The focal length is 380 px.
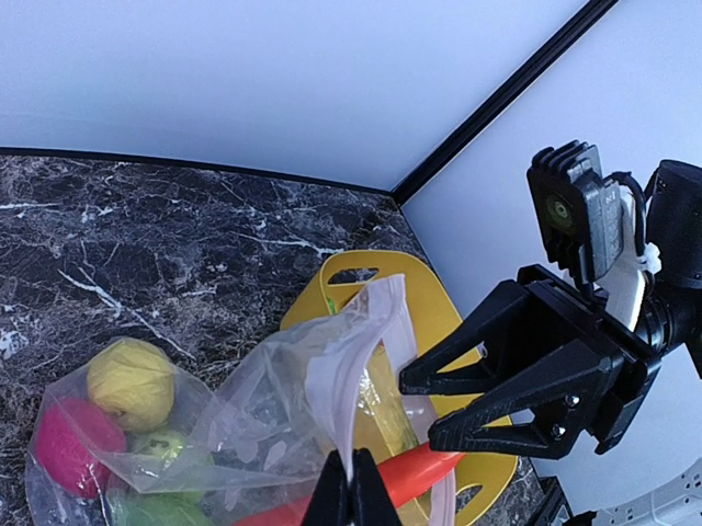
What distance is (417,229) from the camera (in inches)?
33.74

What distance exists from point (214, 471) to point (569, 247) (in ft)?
0.793

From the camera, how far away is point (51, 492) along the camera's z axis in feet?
0.653

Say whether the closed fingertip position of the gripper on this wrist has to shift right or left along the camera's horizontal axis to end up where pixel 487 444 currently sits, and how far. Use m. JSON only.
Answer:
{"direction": "right", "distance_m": 0.062}

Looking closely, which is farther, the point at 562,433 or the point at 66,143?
the point at 66,143

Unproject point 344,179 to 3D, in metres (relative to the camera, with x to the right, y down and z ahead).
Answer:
(0.007, -0.173, 0.750)

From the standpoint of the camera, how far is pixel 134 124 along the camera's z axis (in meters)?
0.426

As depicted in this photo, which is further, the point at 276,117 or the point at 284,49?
the point at 276,117

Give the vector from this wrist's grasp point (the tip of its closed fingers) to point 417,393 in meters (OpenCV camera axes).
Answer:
(0.035, 0.010, 0.083)

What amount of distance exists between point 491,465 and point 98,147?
65.4 centimetres

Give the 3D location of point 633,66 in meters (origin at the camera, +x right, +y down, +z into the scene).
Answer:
(0.549, -0.373, 0.489)

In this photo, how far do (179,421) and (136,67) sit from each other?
0.390 m

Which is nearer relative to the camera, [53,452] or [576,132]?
[53,452]

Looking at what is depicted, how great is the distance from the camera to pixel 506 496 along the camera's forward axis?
1.624 ft

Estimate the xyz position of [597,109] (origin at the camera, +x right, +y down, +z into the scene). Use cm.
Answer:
(48.3, -29.4, 55.5)

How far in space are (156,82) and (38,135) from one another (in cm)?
17.0

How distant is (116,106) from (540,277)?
491mm

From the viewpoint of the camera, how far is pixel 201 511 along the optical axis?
7.86 inches

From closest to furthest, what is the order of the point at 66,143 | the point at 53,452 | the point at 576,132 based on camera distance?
1. the point at 53,452
2. the point at 66,143
3. the point at 576,132

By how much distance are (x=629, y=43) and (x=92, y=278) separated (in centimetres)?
93.1

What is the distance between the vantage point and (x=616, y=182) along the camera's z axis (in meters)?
0.112

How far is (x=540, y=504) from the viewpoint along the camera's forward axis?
20.81 inches

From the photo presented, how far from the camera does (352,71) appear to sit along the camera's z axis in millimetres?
514

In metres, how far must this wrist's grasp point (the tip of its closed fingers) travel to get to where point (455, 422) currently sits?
0.064

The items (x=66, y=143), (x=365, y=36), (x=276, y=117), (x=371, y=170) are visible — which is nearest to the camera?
(x=66, y=143)

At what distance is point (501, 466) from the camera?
0.376m

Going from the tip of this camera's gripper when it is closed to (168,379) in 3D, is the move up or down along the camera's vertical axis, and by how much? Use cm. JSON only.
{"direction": "down", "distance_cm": 3.6}
